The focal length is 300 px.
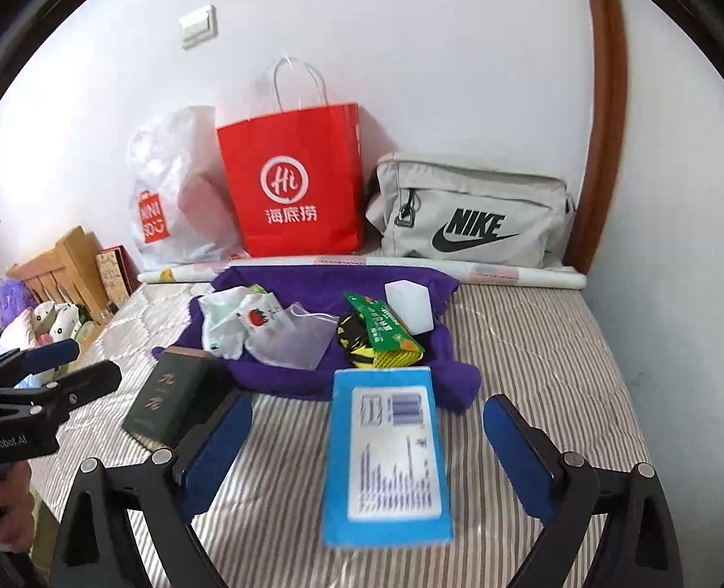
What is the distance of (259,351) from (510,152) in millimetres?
558

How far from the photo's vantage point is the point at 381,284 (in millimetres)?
436

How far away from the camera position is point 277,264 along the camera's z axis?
0.467 meters

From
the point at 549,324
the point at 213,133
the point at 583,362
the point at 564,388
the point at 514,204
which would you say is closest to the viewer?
the point at 564,388

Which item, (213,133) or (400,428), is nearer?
(400,428)

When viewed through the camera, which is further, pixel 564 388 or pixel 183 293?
pixel 183 293

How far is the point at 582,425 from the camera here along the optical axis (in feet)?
0.779

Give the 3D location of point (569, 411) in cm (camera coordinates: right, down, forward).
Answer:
(23.8, 13.1, 25.6)

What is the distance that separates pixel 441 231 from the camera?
443 millimetres

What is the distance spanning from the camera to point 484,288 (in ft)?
1.464

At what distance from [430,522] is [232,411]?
0.152 m

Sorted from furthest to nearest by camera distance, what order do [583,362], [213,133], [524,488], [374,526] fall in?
[213,133], [583,362], [374,526], [524,488]

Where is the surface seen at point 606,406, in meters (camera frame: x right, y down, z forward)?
(0.300, 0.133, 0.249)

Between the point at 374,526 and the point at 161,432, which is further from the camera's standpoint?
the point at 161,432

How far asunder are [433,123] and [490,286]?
1.036 feet

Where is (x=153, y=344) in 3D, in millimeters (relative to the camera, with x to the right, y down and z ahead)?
(-339, 76, 386)

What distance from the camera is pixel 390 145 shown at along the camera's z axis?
1.663 ft

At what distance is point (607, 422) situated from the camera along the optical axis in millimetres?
232

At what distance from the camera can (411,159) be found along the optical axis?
1.399 ft

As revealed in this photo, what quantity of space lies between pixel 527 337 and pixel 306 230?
1.308 ft

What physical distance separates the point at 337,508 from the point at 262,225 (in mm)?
480

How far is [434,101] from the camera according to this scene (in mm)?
441

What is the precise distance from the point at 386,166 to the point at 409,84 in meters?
0.177
